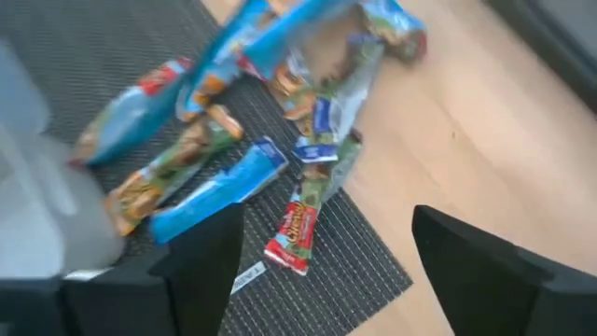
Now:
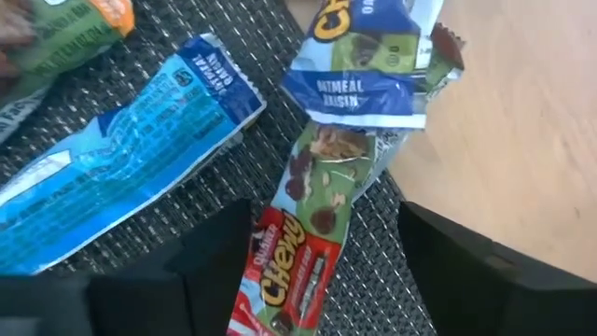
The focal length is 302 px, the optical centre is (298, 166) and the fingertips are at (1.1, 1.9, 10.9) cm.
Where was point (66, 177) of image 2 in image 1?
[214, 188]
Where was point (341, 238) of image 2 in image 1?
[317, 207]
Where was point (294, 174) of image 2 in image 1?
[298, 185]
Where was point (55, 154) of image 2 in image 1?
[210, 181]
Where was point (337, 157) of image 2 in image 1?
[314, 177]
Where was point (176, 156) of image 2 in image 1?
[253, 180]
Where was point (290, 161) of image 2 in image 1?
[297, 181]
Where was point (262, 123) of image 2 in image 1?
[286, 172]
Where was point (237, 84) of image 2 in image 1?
[277, 154]
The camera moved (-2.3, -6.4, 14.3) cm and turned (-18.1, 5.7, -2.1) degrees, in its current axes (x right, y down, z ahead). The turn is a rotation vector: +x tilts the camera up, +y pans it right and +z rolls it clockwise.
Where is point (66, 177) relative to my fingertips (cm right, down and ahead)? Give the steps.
Same point in image 1: (214, 188)
Lens distortion: small
Corrected for the turn = (214, 188) rotated by (18.1, -5.7, 2.1) degrees = (178, 86)
Parallax in x = 178 - 66 = 112 px
Pixels from centre = 178 - 298 = -120 px
Depth = (focal length * move right - pixels from centre * move ahead) / parallax = (302 * (-2.3) - (-120) * 14.3) / 112 = (-694.6 - (-1716)) / 112 = 1021.4 / 112 = 9.1 cm
Right of the camera = (x - centre x) * depth / focal length = (66 - 298) * 9.1 / 302 = -7.0 cm
Down from the camera = (y - centre y) * depth / focal length = (177 - 166) * 9.1 / 302 = 0.3 cm
From the fingertips = (right, down, depth) - fingertips = (-7.0, 0.3, 9.1) - (1.1, 1.9, 10.9) = (-8.1, -1.6, -1.8) cm
Is that point where the fingertips would close? no
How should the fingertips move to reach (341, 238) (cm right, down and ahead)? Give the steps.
Same point in image 1: (317, 207)
Lens distortion: small
Corrected for the turn = (317, 207) rotated by (18.1, -5.7, 2.1) degrees = (287, 111)
Parallax in y = 111 - 238 = -127 px
Pixels from centre = 111 - 166 = -55 px
Depth = (focal length * move down - pixels from centre * move ahead) / parallax = (302 * (-6.4) - (-55) * 14.3) / (-127) = (-1932.8 - (-786.5)) / (-127) = -1146.3 / (-127) = 9.0 cm
Right of the camera = (x - centre x) * depth / focal length = (341 - 298) * 9.0 / 302 = 1.3 cm
Down from the camera = (y - centre y) * depth / focal length = (238 - 166) * 9.0 / 302 = 2.1 cm
From the fingertips = (right, down, depth) - fingertips = (1.3, 2.1, 9.0) - (1.1, 1.9, 10.9) = (0.2, 0.2, -1.9) cm
Is that point where the fingertips would close? yes
